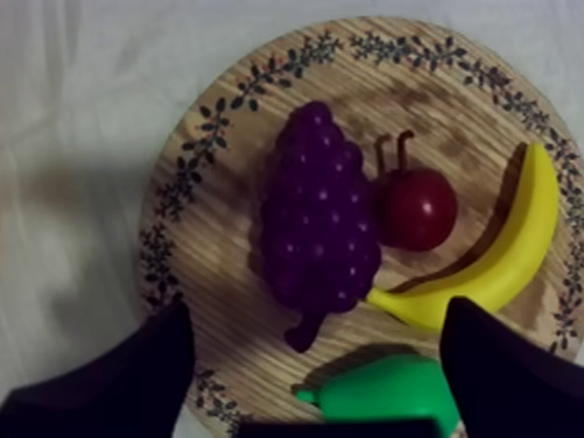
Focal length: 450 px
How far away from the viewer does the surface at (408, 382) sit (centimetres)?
That's 23.3 centimetres.
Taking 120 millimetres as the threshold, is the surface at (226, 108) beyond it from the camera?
Yes
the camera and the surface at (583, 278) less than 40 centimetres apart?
Yes
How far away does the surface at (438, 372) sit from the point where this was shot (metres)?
0.236 metres, roughly.
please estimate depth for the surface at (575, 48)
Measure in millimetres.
302 millimetres.
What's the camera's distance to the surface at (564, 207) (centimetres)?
About 28.6 centimetres.
